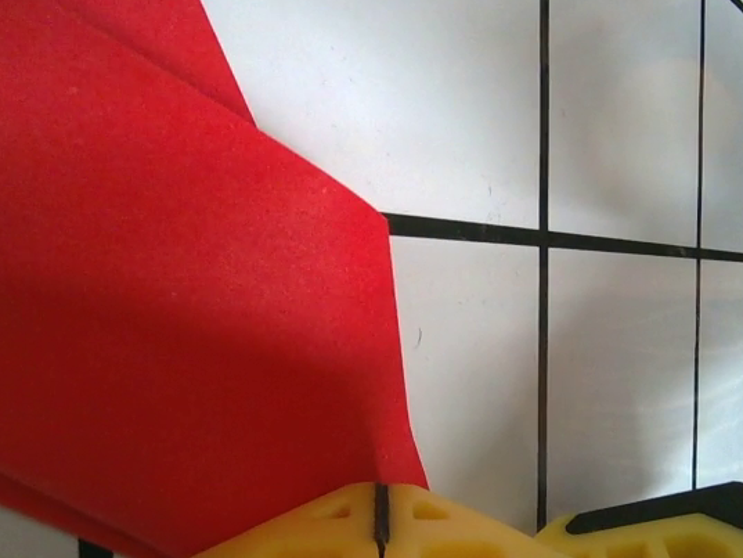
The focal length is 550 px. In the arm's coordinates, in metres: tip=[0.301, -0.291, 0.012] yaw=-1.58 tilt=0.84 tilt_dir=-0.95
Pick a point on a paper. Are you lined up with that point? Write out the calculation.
Paper: at (140, 281)
Where the gripper would land if it went straight down: (369, 506)
Error right in the image ≈ -0.039 m
Error up in the image ≈ 0.038 m
Image right, in the arm's axes = (cos(yaw), sin(yaw)) = (cos(-1.58), sin(-1.58)) = (-0.009, -1.000)
Image up, in the arm's axes = (-sin(yaw), cos(yaw)) = (1.000, -0.009)
Move = error right × image right + error up × image up = -0.039 × (-0.009, -1.000) + 0.038 × (1.000, -0.009) = (0.038, 0.039) m
New position = tip + move = (0.301, -0.291) + (0.038, 0.039) = (0.339, -0.252) m
Length of the move = √(0.038² + 0.039²) = 0.054 m
Lined up (within 0.02 m)? 0.054 ≥ 0.02, so no
